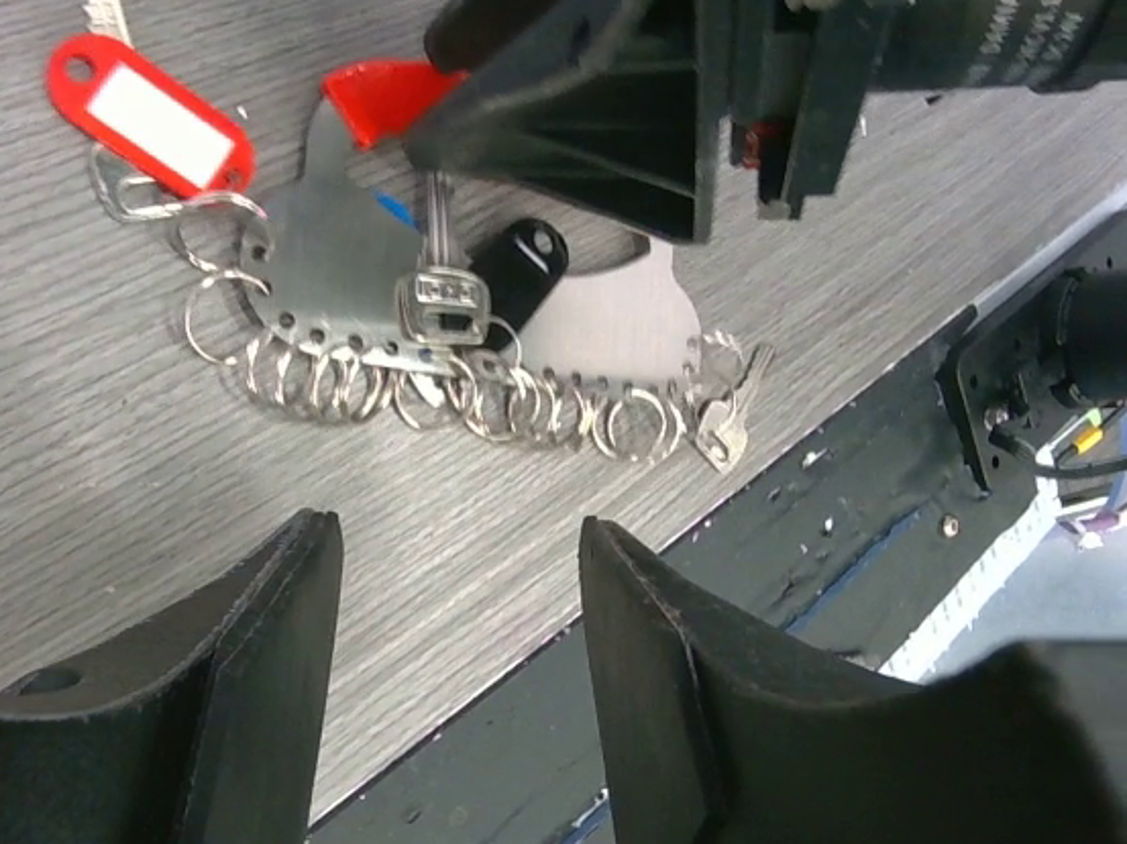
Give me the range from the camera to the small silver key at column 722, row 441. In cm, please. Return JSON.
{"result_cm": 28.3}

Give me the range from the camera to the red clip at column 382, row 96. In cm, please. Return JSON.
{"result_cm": 21.2}

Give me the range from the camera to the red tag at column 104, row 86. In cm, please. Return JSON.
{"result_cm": 18.0}

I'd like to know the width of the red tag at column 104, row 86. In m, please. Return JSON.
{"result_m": 0.022}

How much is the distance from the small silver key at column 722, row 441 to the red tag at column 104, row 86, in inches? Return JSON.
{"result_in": 8.5}

